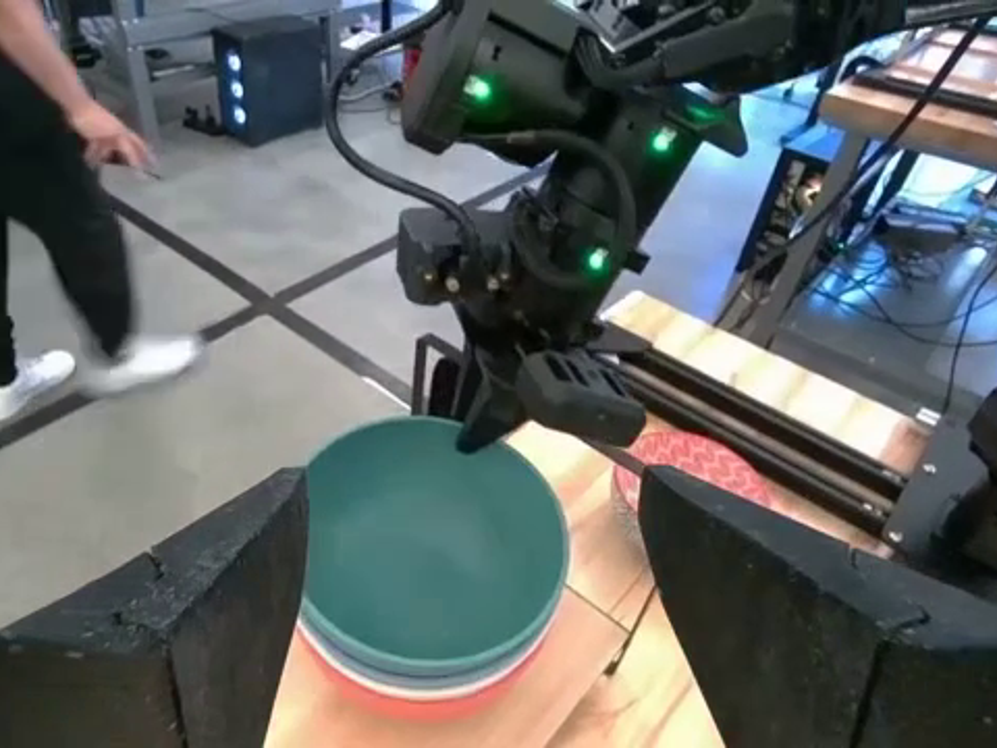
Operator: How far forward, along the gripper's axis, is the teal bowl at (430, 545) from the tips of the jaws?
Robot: 24.6 centimetres
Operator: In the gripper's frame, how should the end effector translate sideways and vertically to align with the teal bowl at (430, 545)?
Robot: 0.2 centimetres left, 17.3 centimetres down
